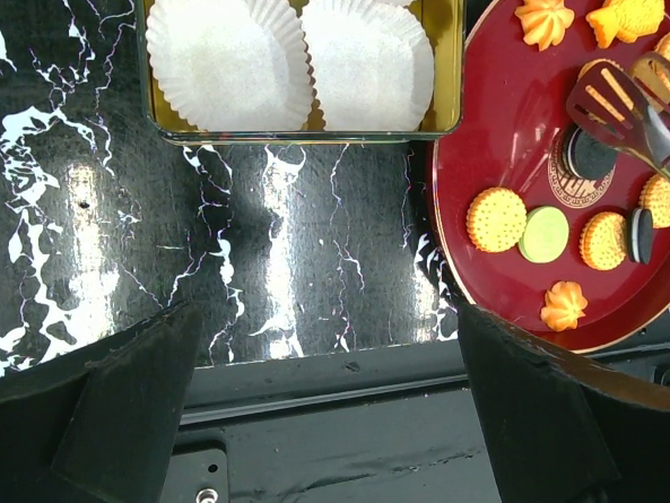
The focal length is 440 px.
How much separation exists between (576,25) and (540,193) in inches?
5.00

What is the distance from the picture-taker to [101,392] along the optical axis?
84mm

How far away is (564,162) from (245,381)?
296mm

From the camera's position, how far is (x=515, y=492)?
104mm

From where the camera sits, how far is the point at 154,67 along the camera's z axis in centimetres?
22.5

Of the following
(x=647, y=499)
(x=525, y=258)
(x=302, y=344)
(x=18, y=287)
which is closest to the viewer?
(x=647, y=499)

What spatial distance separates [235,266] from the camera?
28.3 cm

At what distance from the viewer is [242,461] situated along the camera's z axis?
0.307m

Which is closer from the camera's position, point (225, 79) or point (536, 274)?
point (225, 79)

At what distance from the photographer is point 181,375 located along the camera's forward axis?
5.06 inches

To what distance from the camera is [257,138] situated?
0.743ft

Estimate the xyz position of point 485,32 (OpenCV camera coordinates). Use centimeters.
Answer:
(10.4, -15.2, 30.4)

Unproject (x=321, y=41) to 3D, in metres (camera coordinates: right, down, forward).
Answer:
(-0.008, -0.125, 0.261)

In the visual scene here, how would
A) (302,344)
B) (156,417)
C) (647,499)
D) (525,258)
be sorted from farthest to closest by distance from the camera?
(525,258), (302,344), (156,417), (647,499)

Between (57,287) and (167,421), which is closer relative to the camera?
(167,421)

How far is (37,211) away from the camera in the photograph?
0.797 feet

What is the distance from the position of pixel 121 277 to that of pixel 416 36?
23.3 cm

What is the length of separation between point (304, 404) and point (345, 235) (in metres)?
0.129

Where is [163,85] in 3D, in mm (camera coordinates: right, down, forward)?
(-89, -86, 229)

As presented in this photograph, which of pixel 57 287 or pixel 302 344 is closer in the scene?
pixel 57 287

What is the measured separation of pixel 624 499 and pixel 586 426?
1.1cm

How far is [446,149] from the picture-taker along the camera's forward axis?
0.310m

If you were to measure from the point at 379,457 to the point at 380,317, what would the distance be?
0.374 feet
